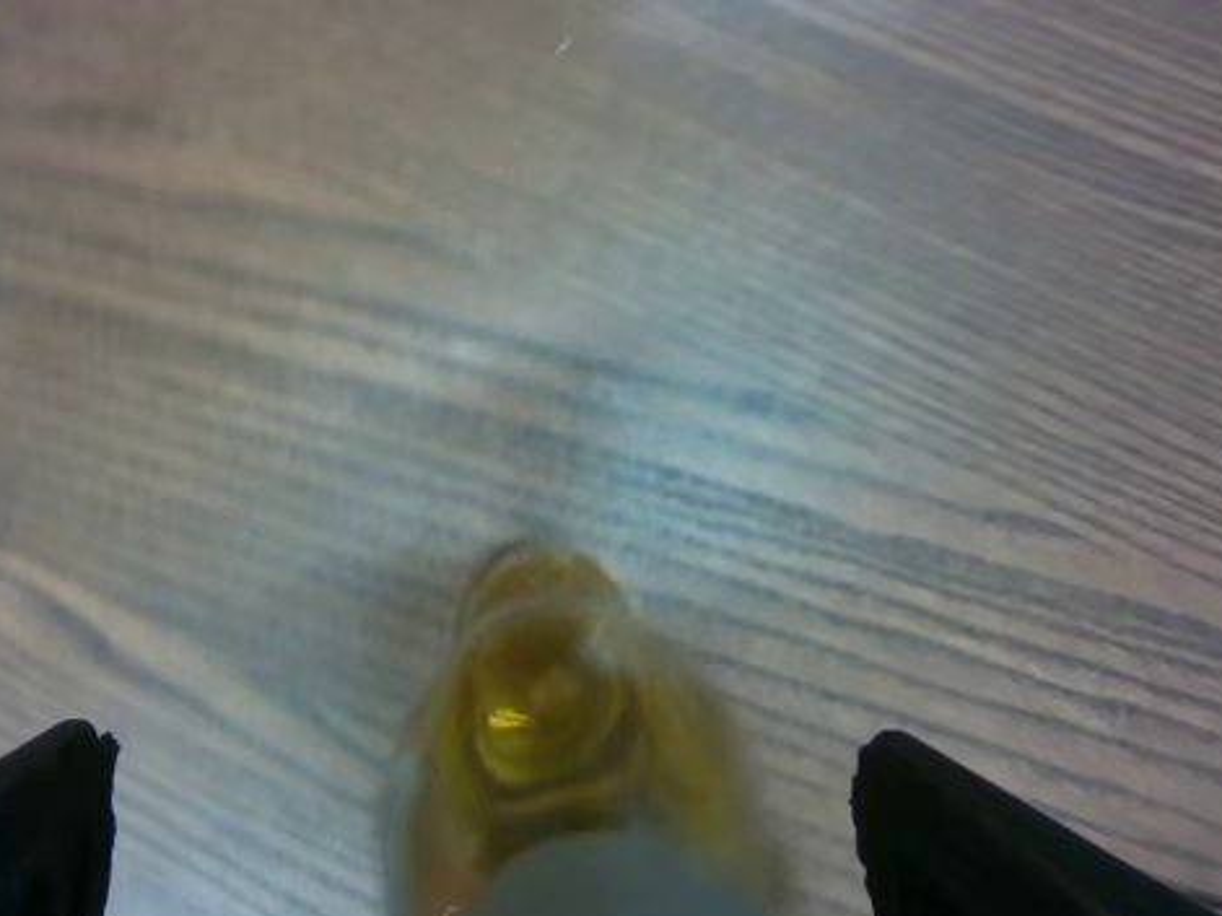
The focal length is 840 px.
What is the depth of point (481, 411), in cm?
21.3
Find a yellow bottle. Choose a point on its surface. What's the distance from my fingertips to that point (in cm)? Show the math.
Where the fingertips would meet: at (504, 772), depth ≈ 9.5 cm
Yellow bottle: at (569, 743), depth ≈ 20.5 cm
Ahead = object depth − fingertip depth = 20.5 − 9.5 = 11.0 cm
Right of the fingertips ≈ 1.6 cm
Down from the fingertips ≈ 3.3 cm
Straight-line distance = √(ahead² + right² + down²) = √(11.0² + 1.6² + 3.3²) = 11.6 cm
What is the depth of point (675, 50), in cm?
21.5
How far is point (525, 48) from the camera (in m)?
0.216
